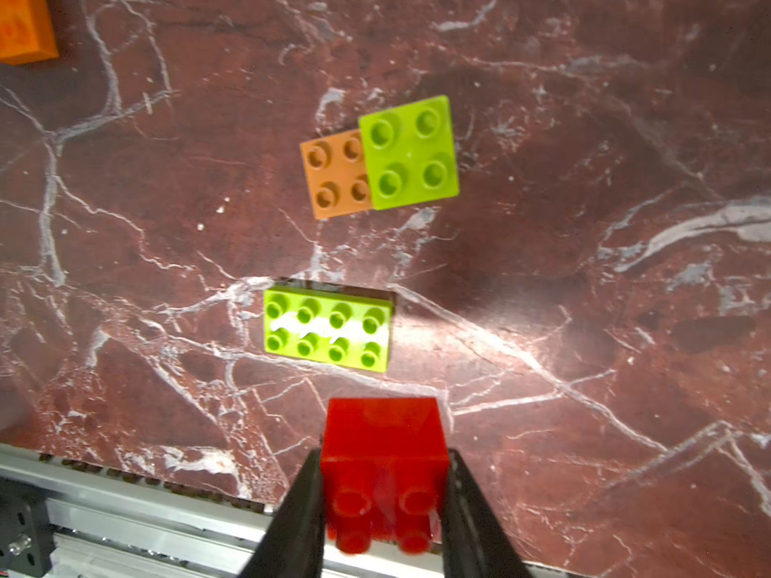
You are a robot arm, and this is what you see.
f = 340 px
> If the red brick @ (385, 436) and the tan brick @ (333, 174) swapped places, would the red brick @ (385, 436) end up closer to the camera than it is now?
no
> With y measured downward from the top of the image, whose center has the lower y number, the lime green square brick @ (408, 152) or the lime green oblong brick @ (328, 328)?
the lime green square brick
